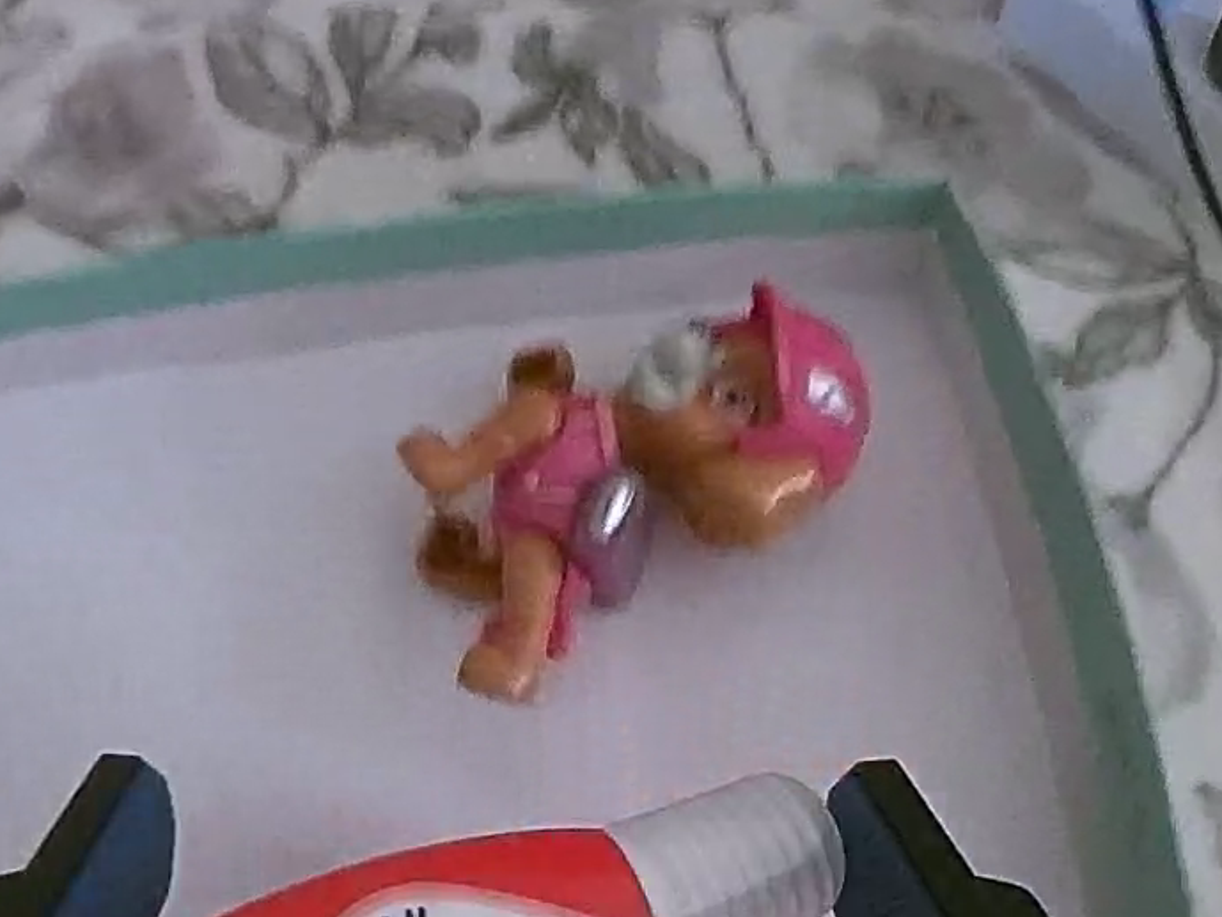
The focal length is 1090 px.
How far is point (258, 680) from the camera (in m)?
0.188
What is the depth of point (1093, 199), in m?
0.226
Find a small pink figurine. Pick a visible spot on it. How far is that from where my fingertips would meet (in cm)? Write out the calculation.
Where the fingertips would meet: at (494, 779), depth: about 12.9 cm
Small pink figurine: at (747, 417), depth: about 16.7 cm
Forward = object depth - fingertip depth = 16.7 - 12.9 = 3.8 cm
Right of the fingertips: about 4.0 cm
Down from the fingertips: about -4.6 cm
Distance = sqrt(forward^2 + right^2 + down^2) = sqrt(3.8^2 + 4.0^2 + (-4.6)^2) = 7.2 cm
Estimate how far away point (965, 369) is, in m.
0.194
